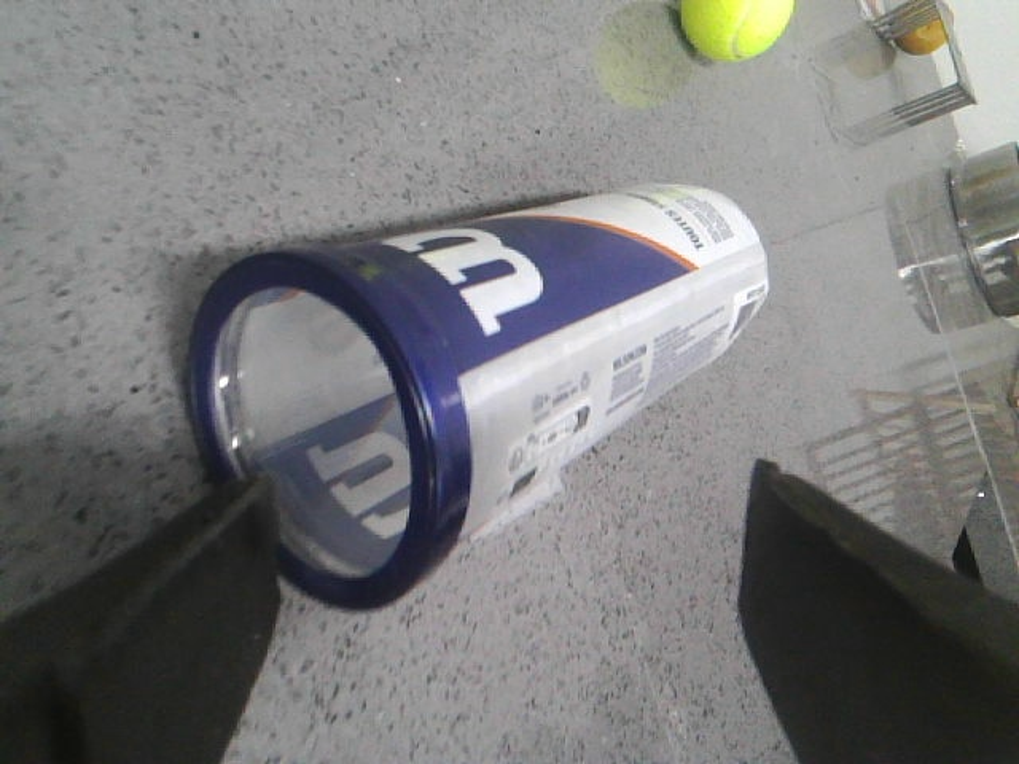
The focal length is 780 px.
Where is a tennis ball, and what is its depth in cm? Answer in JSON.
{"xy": [730, 31], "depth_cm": 45.8}
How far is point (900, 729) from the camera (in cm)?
7.4
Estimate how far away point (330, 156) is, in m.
0.24
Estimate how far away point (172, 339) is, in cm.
18.8
